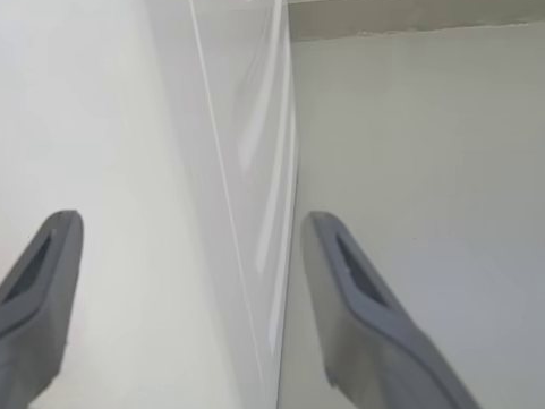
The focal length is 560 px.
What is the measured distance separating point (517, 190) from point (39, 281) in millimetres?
655

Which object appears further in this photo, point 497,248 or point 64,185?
point 497,248

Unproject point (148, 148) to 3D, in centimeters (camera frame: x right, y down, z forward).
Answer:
(-4.5, -2.0, 19.8)

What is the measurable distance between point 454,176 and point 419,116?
0.12 m

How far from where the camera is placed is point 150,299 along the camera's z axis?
26.2 centimetres

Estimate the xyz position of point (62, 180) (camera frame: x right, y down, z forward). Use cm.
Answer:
(-8.4, -0.9, 21.3)

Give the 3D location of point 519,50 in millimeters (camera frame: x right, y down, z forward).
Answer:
(359, -228, 858)

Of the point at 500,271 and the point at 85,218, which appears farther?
the point at 500,271

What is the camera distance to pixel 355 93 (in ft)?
2.72

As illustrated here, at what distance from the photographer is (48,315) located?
0.256ft

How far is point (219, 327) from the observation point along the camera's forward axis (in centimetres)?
27.4

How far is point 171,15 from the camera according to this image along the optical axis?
0.18 m

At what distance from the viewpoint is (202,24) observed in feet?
0.71

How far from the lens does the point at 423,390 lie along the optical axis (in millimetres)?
70

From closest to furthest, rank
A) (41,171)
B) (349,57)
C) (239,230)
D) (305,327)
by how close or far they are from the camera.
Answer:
1. (41,171)
2. (239,230)
3. (305,327)
4. (349,57)

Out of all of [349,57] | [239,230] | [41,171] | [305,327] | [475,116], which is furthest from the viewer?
[349,57]

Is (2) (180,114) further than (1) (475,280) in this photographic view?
No

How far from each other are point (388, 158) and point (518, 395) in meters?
0.31

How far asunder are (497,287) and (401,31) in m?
0.50

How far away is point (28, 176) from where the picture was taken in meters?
0.21

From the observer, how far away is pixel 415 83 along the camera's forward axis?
0.83 metres

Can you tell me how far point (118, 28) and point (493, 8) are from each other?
0.86m

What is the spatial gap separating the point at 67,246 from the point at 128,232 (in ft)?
0.47
